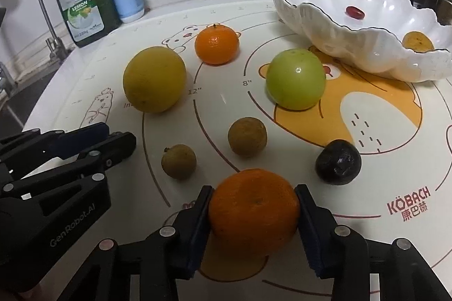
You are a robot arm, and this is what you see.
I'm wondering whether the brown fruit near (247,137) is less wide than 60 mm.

Yes

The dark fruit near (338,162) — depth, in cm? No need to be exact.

12 cm

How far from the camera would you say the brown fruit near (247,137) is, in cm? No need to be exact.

13 cm

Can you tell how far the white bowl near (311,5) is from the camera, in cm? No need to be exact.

15 cm

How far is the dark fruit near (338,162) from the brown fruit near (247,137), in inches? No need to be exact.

2 in

